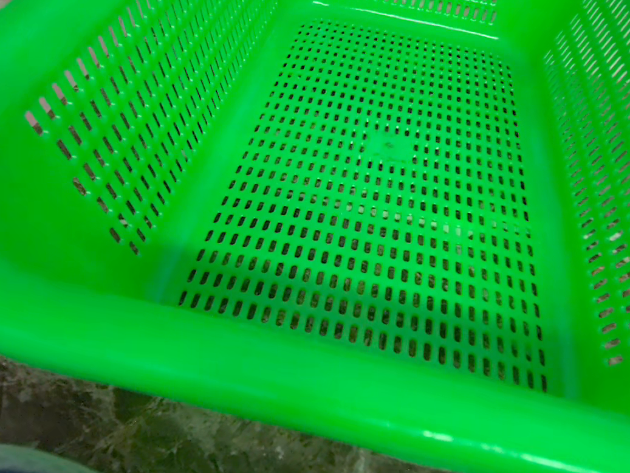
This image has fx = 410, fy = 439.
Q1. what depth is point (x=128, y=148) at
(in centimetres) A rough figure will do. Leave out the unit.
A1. 17

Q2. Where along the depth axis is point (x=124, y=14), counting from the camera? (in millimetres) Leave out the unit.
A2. 165

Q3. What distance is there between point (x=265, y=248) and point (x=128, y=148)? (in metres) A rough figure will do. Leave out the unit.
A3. 0.07

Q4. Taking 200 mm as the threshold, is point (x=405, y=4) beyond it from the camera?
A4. yep

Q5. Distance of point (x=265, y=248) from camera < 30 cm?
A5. yep

